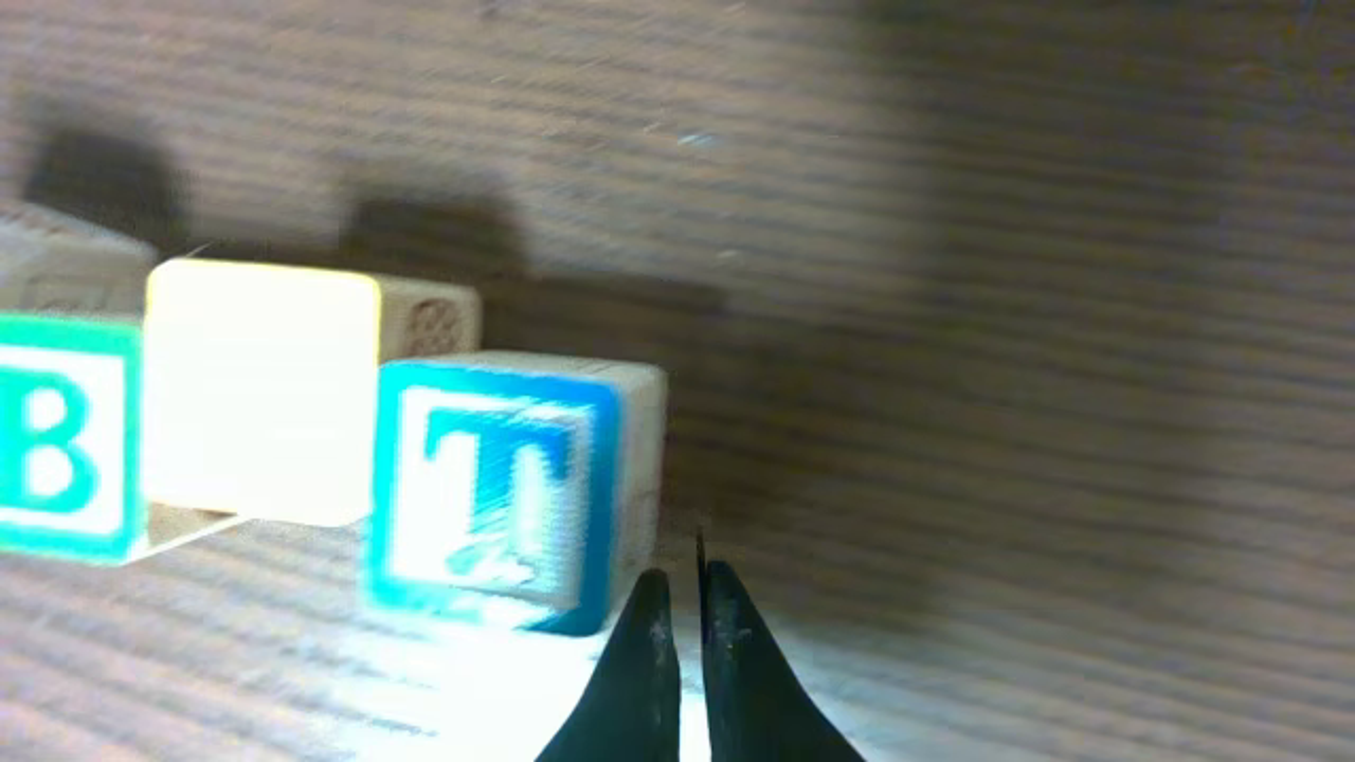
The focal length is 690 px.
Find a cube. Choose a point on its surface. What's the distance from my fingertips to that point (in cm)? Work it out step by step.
Where the fingertips would meet: pixel (669, 629), depth: about 9.5 cm
Cube: pixel (77, 515), depth: about 8.7 cm
Ahead = object depth - fingertip depth = 8.7 - 9.5 = -0.8 cm
Right of the fingertips: about -7.6 cm
Down from the fingertips: about -1.7 cm
Distance = sqrt(ahead^2 + right^2 + down^2) = sqrt((-0.8)^2 + (-7.6)^2 + (-1.7)^2) = 7.8 cm
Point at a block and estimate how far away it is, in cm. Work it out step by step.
Position in the image: (269, 335)
Edge pixels: (294, 520), (318, 270)
Apparent size = sqrt((318 - 294)^2 + (520 - 270)^2) = 251 px
Physical size: about 3.1 cm
Depth = focal length * physical size / apparent size = 690 * 3.1 / 251 = 8.5 cm
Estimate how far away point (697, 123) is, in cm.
10.3
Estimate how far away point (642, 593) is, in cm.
8.3
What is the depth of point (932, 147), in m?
0.098
